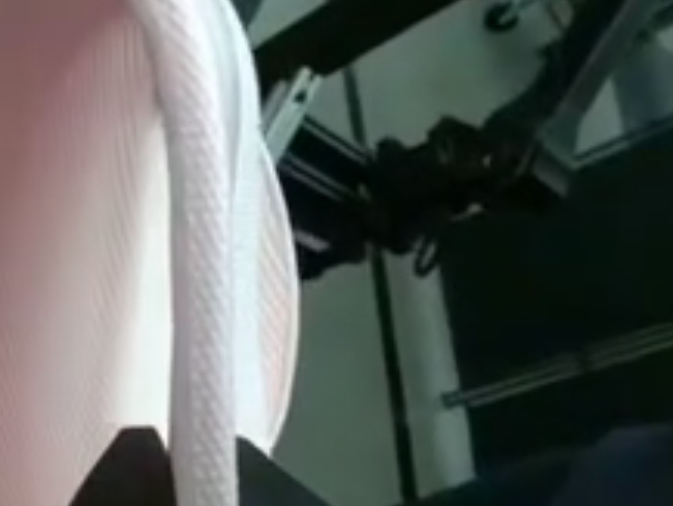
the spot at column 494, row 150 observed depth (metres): 0.83
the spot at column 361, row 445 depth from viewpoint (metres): 2.38
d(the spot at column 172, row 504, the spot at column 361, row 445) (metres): 2.33
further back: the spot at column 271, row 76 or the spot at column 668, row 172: spot at column 668, row 172
